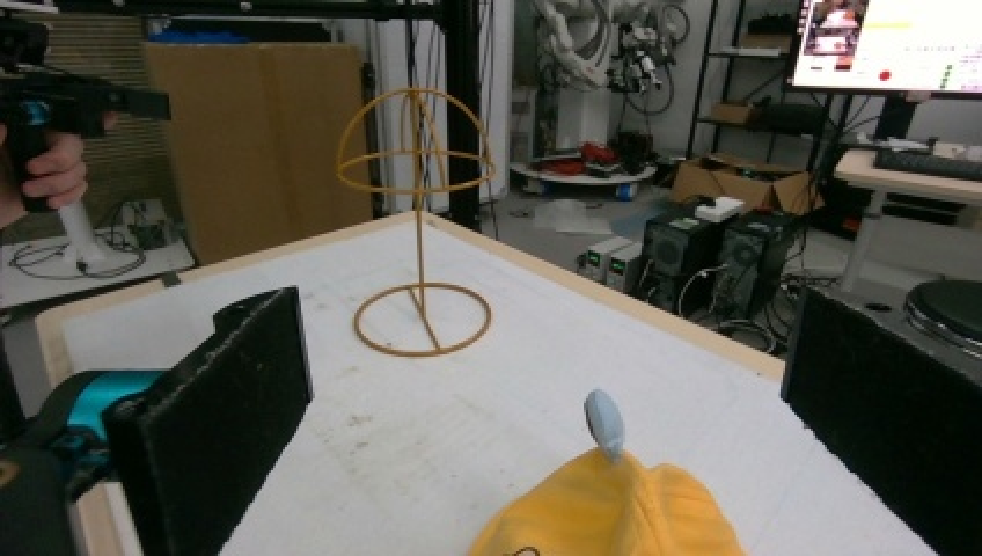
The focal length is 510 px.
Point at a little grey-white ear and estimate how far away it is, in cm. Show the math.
Pixel: (605, 422)
Endpoints: (590, 394), (619, 452)
Apparent size = √((619 − 590)² + (452 − 394)²) = 65 px
Actual size ≈ 3.2 cm
Depth = focal length × actual size ÷ apparent size = 510 × 3.2 ÷ 65 = 25.1 cm
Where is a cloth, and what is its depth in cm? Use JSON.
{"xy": [658, 527], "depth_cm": 20.3}
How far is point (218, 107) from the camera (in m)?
1.83
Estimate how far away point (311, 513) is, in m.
0.36
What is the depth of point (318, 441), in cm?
41.7
